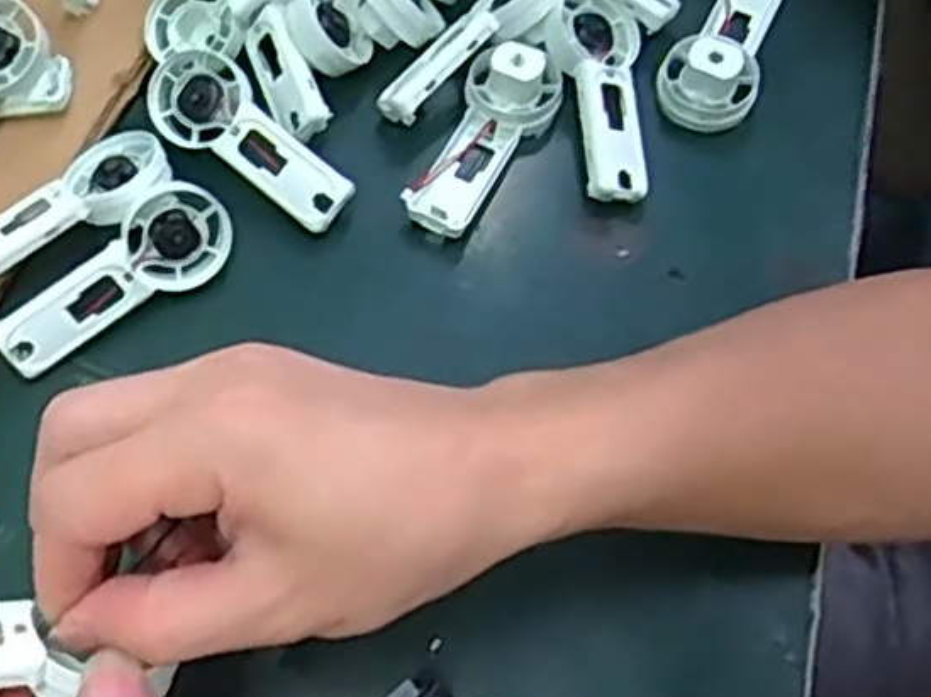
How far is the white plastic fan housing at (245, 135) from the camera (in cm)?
43.6
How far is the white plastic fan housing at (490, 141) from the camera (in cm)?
43.4
